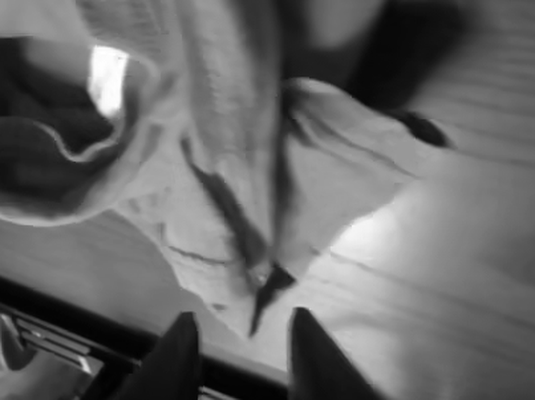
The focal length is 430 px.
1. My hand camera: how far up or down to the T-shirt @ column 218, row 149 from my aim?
0.028 m up
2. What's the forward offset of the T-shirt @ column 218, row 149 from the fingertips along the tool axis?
0.050 m
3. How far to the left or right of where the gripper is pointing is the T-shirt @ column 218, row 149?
0.007 m left
